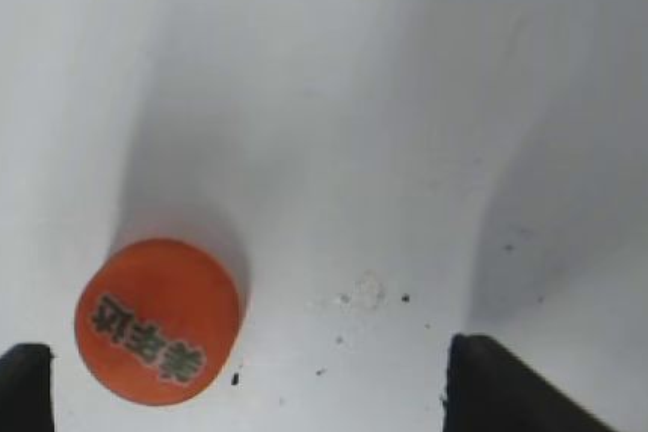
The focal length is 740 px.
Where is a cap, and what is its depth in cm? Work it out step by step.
Pixel: (157, 319)
Opposite edges: (114, 393), (202, 248)
Size in the image = √((202 - 114)² + (393 - 248)²) = 170 px
Actual size ≈ 2.9 cm
Distance from the camera = focal length · actual size / size in the image = 740 · 2.9 / 170 = 12.6 cm
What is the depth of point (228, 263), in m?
0.13
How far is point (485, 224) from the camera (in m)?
0.12
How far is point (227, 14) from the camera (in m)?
0.12
